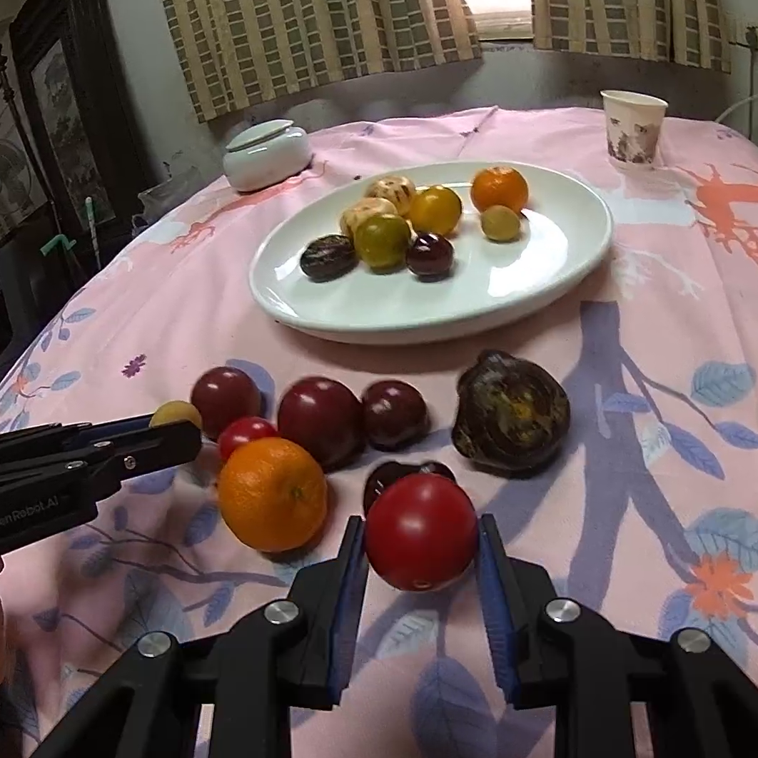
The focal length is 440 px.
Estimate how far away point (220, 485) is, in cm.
15.8
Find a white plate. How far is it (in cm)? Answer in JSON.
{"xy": [502, 275], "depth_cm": 26.7}
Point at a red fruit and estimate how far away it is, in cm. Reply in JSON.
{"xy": [423, 519], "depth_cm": 10.9}
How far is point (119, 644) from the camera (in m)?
0.14
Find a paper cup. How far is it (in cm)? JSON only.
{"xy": [634, 113], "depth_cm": 32.4}
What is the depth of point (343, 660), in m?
0.08
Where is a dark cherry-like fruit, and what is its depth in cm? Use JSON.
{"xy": [395, 413], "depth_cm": 18.9}
